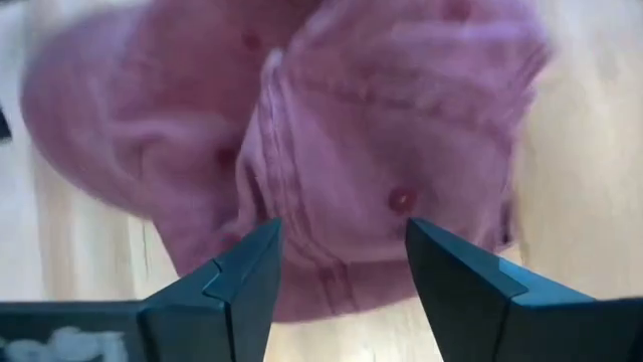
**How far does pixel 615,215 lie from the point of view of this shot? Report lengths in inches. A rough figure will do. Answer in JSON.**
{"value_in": 6}

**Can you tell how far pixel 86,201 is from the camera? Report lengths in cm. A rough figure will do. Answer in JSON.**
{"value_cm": 22}

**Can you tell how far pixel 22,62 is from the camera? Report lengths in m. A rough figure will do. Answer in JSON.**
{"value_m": 0.24}

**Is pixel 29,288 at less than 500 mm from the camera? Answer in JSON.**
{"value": true}

